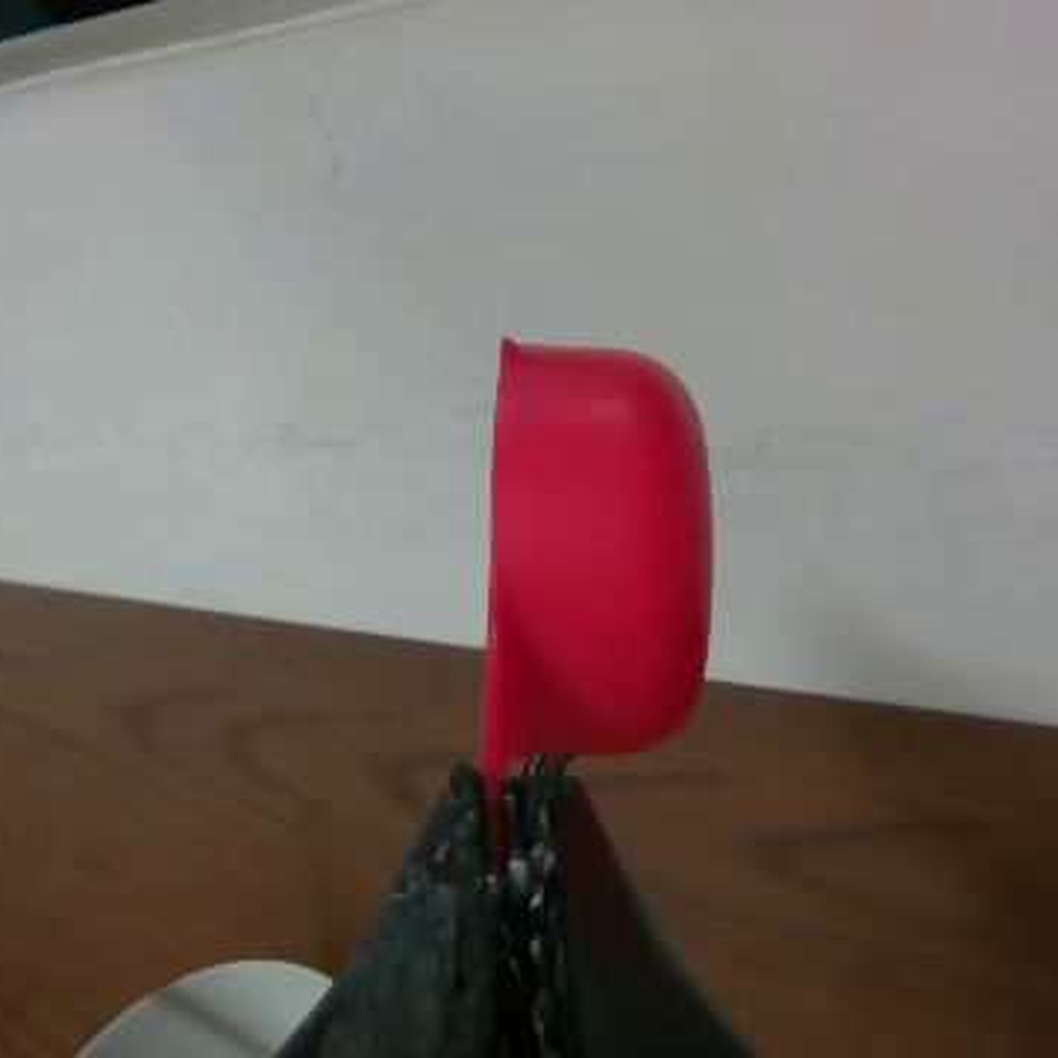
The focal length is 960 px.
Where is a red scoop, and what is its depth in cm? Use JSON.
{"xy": [598, 465], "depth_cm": 9.7}
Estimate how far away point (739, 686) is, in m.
0.523
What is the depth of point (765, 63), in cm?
35.2
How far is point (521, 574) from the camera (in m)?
0.095
